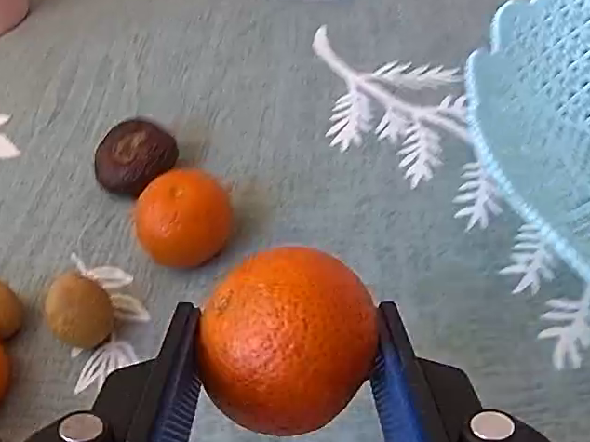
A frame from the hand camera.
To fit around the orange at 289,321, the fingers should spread 0.034 m.
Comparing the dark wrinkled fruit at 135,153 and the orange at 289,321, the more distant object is the dark wrinkled fruit.
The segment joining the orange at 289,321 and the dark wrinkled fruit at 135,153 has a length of 0.175 m.
